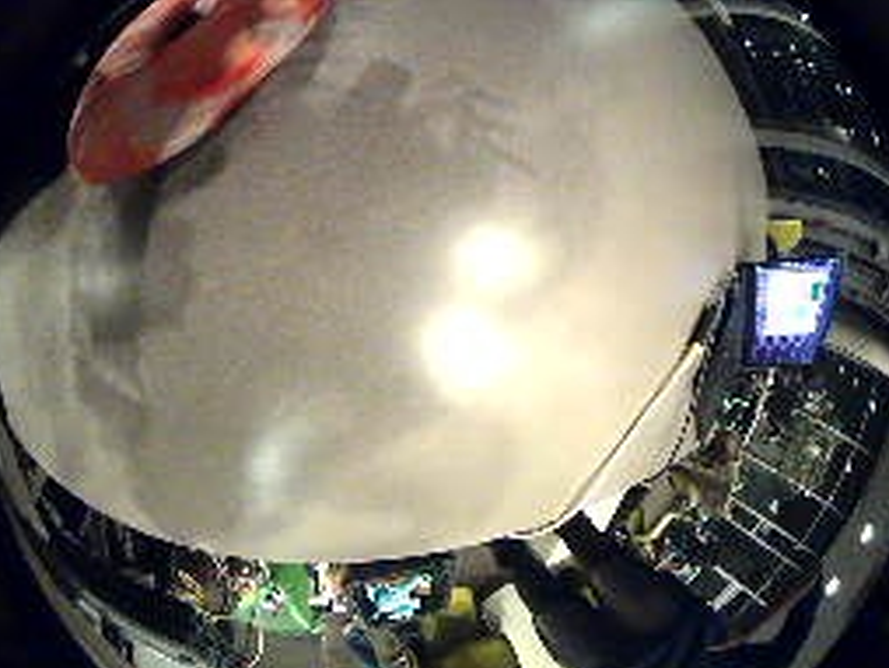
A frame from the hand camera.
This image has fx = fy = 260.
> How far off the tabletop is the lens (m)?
approximately 0.106 m
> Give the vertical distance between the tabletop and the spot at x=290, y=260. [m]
approximately 0.000 m
